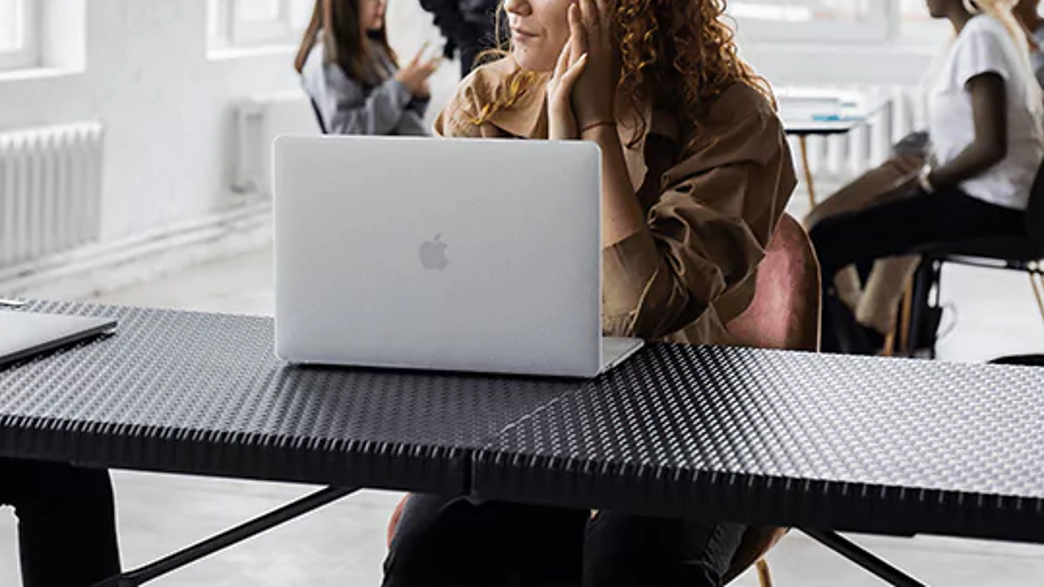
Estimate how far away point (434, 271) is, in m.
1.930
